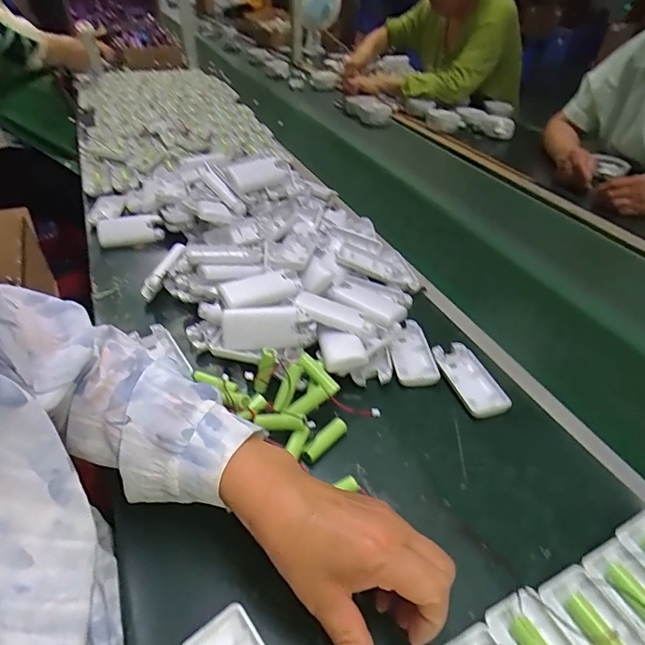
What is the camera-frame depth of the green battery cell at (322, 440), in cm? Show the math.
Edges: (304, 459), (344, 421)
Real size across the view ≈ 5.1 cm
Size in the image = √((344 − 304)² + (459 − 421)²) = 55 px
Focal length ≈ 440 px
Distance from the camera = focal length × real size ÷ size in the image = 440 × 5.1 ÷ 55 = 40.8 cm
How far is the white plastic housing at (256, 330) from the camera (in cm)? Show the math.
Edges: (220, 329), (300, 323)
Real size across the view ≈ 8.7 cm
Size in the image = √((300 − 220)² + (329 − 323)²) = 80 px
Distance from the camera = focal length × real size ÷ size in the image = 440 × 8.7 ÷ 80 = 47.8 cm
